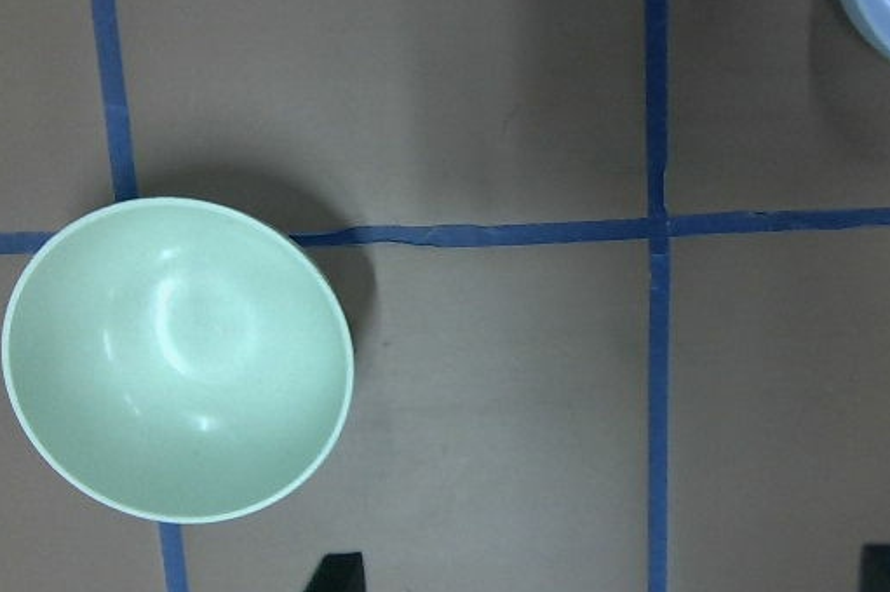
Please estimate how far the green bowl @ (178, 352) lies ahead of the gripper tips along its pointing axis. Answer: 20.9 cm
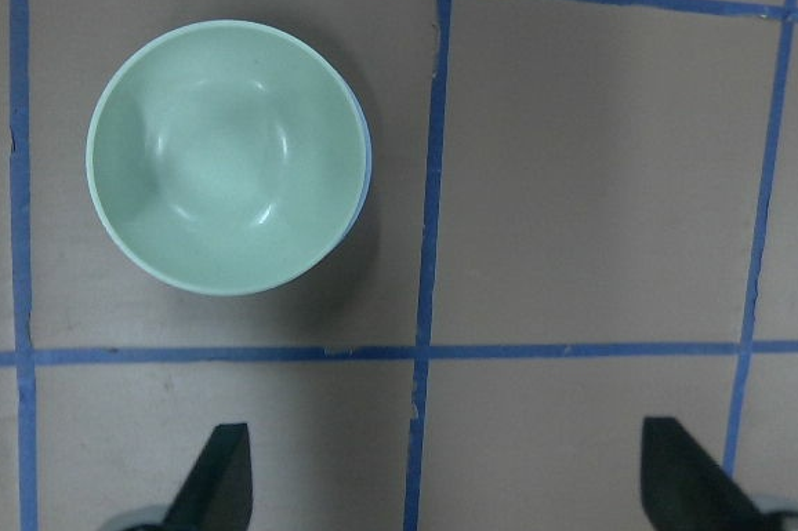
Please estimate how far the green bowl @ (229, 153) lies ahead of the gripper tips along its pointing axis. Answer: 22.0 cm
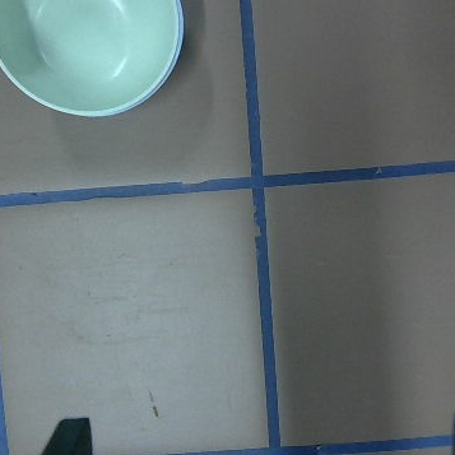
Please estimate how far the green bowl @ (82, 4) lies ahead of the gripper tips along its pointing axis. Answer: 34.0 cm
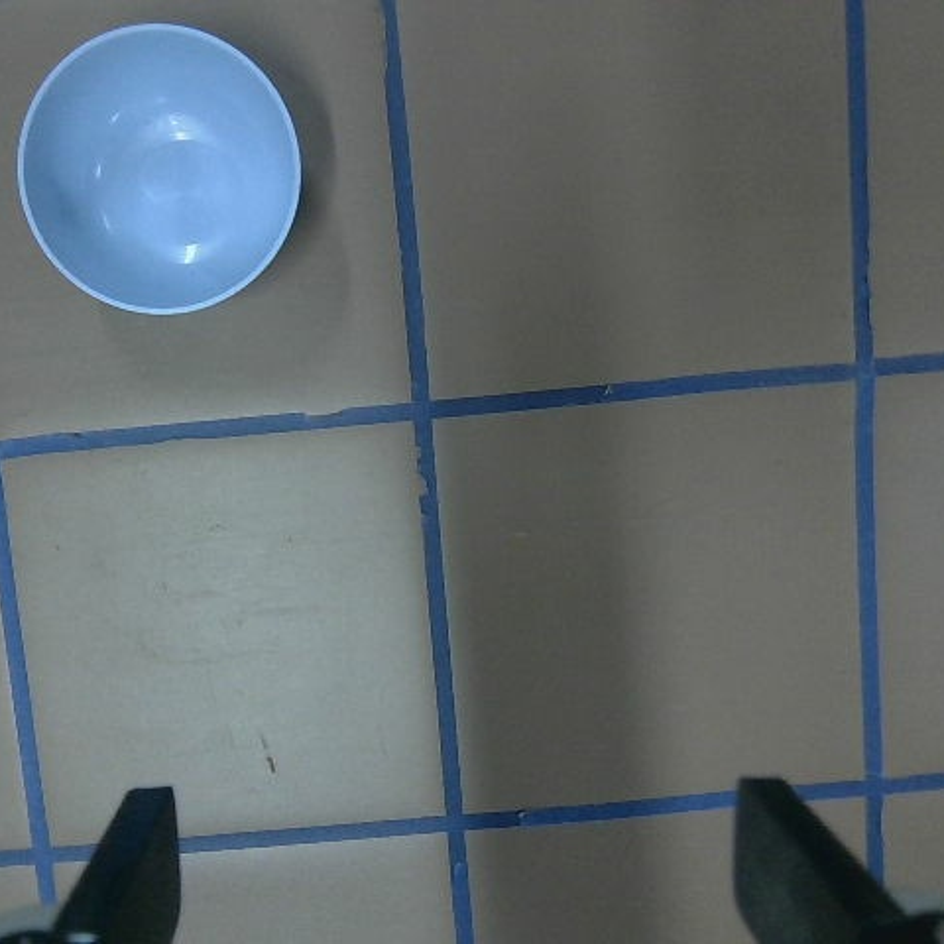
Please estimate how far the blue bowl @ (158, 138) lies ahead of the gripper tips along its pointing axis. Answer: 33.5 cm
